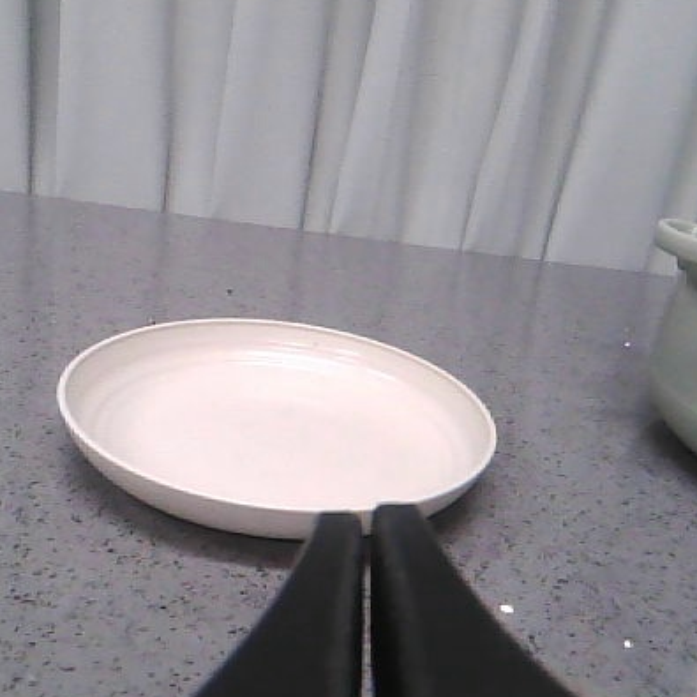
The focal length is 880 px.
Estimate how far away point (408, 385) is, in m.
0.467
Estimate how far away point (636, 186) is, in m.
0.856
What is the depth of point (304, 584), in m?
0.094
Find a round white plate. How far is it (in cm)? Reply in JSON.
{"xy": [242, 426], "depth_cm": 41.8}
